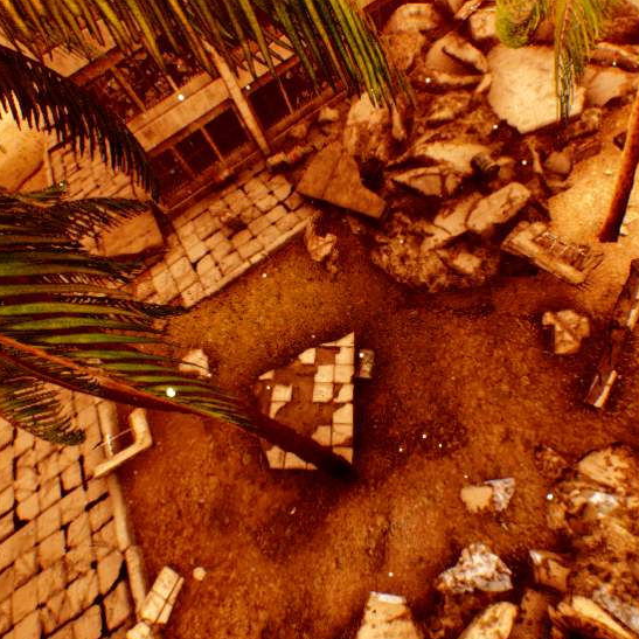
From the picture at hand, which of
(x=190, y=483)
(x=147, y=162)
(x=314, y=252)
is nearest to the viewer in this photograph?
(x=147, y=162)

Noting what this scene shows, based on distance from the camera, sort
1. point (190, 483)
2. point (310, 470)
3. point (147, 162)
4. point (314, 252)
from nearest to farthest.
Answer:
point (147, 162), point (310, 470), point (190, 483), point (314, 252)

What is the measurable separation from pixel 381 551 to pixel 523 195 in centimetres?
973

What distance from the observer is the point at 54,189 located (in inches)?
261

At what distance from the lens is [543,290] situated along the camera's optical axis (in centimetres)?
979

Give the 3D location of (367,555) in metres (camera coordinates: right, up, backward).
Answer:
(1.04, -5.06, -8.14)

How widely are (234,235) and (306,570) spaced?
1103 centimetres

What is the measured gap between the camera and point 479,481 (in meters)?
8.07

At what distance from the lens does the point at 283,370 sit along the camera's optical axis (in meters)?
10.7

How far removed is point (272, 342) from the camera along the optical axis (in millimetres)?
11702

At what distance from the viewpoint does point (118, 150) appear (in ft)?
13.5

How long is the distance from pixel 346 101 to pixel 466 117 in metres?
6.03

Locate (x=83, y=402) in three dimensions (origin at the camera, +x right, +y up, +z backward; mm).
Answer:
(-8378, -2927, -13674)

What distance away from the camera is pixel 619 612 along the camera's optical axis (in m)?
5.77

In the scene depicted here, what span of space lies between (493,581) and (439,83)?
48.2 ft

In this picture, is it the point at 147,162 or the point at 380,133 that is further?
the point at 380,133

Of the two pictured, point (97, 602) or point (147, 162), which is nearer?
point (147, 162)

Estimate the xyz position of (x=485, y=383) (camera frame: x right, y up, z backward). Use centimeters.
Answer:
(409, -157, -911)

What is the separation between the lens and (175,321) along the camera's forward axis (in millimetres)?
13301

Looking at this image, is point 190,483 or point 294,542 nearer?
point 294,542

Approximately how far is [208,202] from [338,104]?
722 cm

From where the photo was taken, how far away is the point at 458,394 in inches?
364

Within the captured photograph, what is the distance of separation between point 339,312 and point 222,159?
898 cm
